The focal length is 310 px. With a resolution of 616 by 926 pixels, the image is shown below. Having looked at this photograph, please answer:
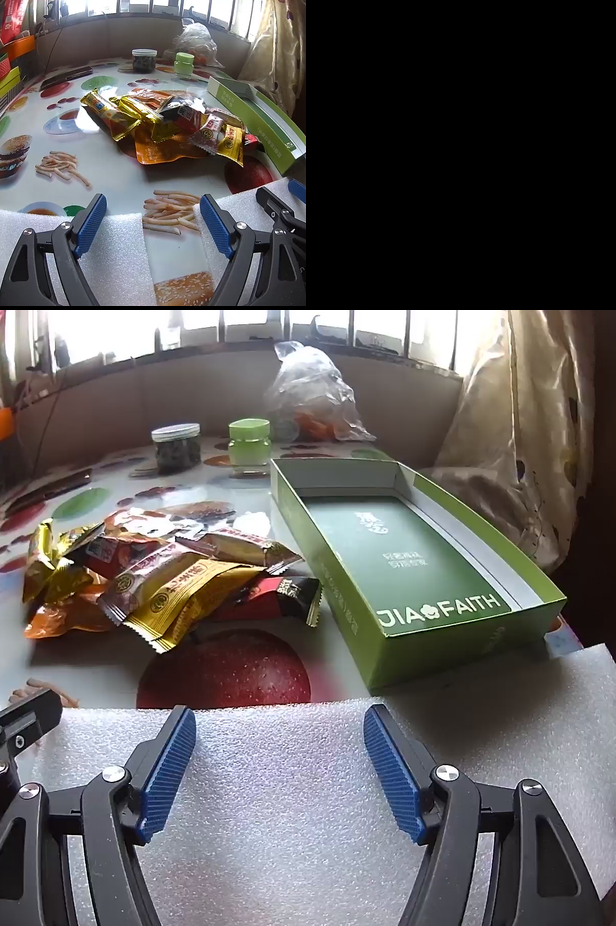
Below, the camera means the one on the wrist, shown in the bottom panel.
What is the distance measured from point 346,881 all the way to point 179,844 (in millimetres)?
60

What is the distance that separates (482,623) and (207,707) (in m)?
0.132

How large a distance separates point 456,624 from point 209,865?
5.25 inches

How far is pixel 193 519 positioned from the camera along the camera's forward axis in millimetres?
256

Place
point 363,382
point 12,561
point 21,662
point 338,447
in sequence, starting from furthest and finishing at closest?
point 363,382
point 338,447
point 12,561
point 21,662

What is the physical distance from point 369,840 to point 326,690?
7.0 centimetres

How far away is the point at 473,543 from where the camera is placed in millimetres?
235

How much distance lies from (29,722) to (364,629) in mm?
148

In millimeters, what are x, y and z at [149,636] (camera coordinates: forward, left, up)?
(132, 74, -8)

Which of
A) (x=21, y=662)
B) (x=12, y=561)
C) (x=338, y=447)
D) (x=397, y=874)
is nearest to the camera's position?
(x=397, y=874)

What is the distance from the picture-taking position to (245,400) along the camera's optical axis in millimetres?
539

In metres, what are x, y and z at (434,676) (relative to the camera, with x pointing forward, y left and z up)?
(0.148, -0.065, -0.029)

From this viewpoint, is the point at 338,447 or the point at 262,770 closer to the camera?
the point at 262,770

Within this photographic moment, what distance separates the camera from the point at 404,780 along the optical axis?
0.243 ft

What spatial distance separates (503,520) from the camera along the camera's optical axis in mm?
534

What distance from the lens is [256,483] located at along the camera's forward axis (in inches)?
12.92

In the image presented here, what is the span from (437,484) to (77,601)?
67.8cm

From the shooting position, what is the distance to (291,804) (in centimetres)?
9.8

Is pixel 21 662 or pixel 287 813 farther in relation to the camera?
pixel 21 662

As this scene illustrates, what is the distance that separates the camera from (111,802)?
0.054m

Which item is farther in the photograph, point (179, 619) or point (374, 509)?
point (374, 509)

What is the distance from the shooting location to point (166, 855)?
7.7 centimetres

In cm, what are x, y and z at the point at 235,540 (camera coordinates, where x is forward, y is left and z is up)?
(19.4, 4.6, 5.1)
